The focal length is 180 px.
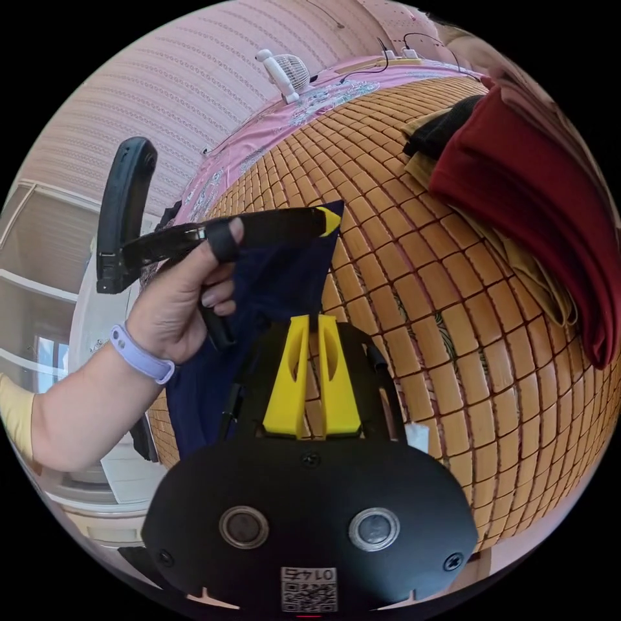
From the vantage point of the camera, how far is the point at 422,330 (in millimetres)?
129

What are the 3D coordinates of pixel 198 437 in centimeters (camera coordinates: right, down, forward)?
(-21.4, 22.9, 25.5)

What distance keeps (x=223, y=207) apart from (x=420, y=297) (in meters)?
0.490

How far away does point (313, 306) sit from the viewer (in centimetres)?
18.5

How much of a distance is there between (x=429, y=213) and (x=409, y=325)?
4.41 inches

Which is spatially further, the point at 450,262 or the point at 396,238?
the point at 396,238

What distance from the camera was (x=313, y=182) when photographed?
230mm

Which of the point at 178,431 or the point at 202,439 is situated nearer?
the point at 202,439

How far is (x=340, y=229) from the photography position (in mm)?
189

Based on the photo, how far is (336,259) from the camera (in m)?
0.185

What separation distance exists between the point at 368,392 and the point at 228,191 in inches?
22.80

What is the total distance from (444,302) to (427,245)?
54 millimetres

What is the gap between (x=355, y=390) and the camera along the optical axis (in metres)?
0.070

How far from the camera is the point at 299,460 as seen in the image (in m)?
0.043

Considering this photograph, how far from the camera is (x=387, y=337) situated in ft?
0.471

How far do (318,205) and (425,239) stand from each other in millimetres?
142

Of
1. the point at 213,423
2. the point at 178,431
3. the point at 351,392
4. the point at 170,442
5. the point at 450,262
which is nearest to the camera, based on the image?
the point at 351,392

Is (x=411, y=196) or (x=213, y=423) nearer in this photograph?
(x=411, y=196)

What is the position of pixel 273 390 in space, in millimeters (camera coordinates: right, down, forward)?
(-16, 31, 70)

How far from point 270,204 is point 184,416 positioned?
0.450 meters

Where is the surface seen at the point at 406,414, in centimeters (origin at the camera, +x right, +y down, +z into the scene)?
(7.6, 8.0, 12.1)

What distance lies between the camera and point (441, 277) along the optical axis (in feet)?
0.416

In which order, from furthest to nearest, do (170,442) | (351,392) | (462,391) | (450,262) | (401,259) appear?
(170,442) → (401,259) → (450,262) → (462,391) → (351,392)
